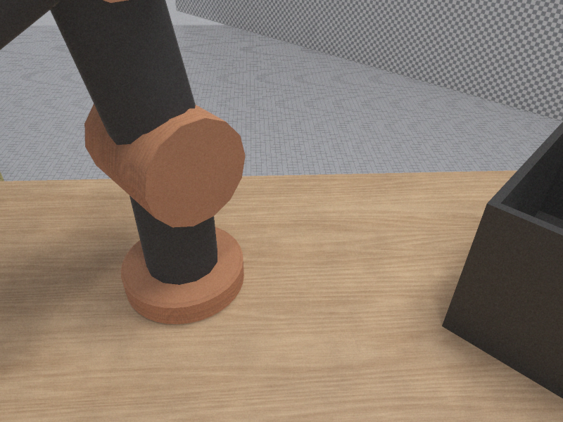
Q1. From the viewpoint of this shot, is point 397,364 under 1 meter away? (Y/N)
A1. Y.

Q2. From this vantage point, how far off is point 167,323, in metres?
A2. ~0.489 meters.

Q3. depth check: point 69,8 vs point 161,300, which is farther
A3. Point 161,300.

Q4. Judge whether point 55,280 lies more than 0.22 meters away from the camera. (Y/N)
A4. Y.

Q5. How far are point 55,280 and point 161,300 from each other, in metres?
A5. ~0.163 meters.

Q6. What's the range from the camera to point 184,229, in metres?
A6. ~0.451 meters.

